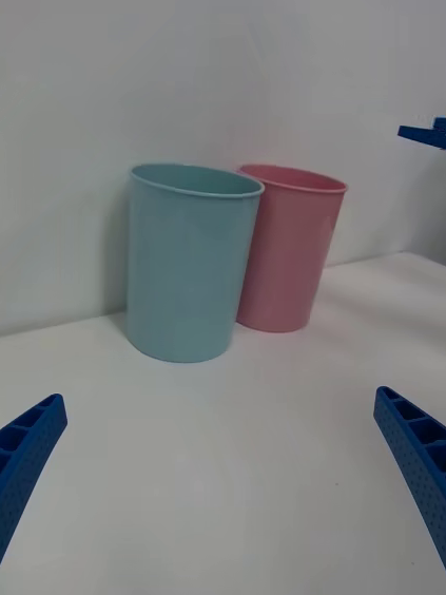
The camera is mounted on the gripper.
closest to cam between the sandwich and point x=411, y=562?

No sandwich in view, so I can't say.

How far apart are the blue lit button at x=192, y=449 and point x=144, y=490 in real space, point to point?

I can't find the blue lit button in this picture.

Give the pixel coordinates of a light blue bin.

x=189, y=264

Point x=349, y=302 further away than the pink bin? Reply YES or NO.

YES

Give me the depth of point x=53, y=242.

51.3cm

